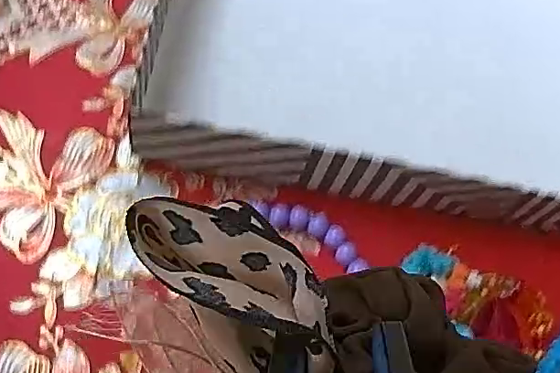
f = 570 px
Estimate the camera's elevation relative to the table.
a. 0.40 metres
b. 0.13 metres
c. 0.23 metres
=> c
